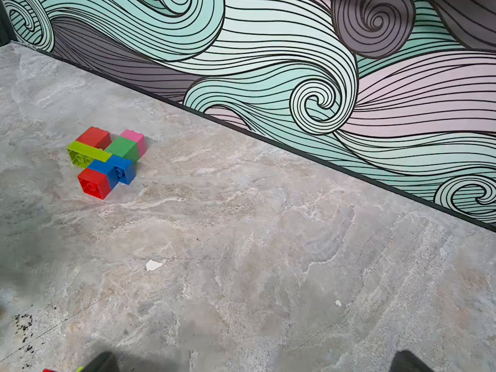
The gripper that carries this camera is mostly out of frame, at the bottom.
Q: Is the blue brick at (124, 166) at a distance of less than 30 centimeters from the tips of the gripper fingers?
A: No.
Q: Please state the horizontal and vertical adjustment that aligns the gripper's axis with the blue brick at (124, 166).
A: 18.9 centimeters left, 4.4 centimeters down.
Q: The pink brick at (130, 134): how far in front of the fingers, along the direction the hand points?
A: 39.8 centimeters.
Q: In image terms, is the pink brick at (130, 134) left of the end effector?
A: Yes.
